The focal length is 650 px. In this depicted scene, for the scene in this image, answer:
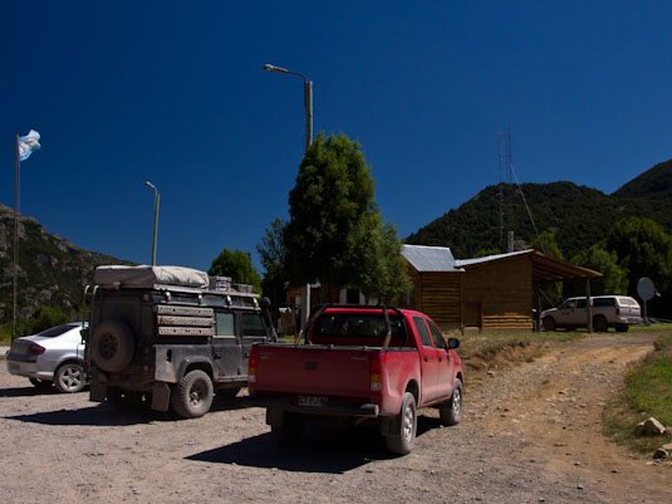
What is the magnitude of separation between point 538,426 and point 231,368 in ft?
18.0

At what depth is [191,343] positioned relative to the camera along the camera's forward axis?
11401 mm

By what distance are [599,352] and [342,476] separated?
14344 millimetres

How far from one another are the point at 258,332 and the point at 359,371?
5600 millimetres

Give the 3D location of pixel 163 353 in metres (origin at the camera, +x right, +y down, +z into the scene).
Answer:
(-2.84, 1.68, 10.65)

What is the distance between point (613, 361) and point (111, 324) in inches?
515

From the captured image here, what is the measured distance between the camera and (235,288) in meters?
13.2

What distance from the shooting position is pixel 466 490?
21.9ft

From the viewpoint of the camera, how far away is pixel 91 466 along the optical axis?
24.5ft

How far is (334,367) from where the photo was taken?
7.98 meters

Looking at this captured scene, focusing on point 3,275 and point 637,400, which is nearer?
point 637,400

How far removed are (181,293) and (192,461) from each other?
412 centimetres

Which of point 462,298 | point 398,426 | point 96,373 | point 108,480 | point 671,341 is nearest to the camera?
point 108,480

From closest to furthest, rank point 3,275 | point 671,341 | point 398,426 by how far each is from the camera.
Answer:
point 398,426 < point 671,341 < point 3,275

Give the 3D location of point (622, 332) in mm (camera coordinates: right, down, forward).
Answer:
(13743, 3858, 31523)

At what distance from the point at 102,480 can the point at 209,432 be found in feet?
10.4

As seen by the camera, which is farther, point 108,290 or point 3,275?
point 3,275

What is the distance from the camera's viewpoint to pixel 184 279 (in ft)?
37.8

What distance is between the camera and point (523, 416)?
11516 millimetres

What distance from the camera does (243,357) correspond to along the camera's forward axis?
12462mm

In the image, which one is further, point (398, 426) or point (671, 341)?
point (671, 341)

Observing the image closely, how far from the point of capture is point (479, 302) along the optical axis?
36608mm

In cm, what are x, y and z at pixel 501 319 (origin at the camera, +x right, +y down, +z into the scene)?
(928, 380, 3660)
